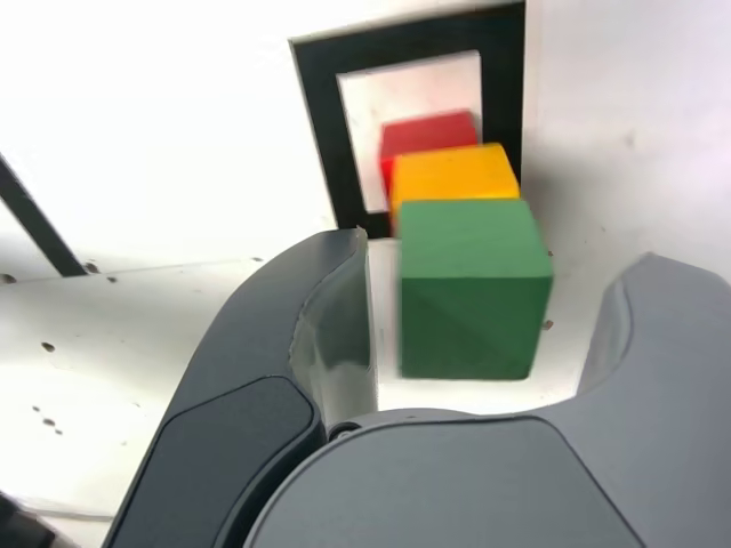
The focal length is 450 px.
The image puts pixel 535,163 at a depth of twenty-one centimetres.
Measured point to point, pixel 176,144 and pixel 79,31 are six centimetres apart.
The distance from the camera to pixel 296,211 minus the distance to pixel 306,69 comes out to five centimetres.
The camera's distance to pixel 79,31 comes out to nineteen centimetres.
Pixel 176,144 has a depth from the camera of twenty-two centimetres.
Pixel 580,131 lies at roughly twenty centimetres from the camera.
The distance between the lens and pixel 611,240 is twenty-four centimetres.
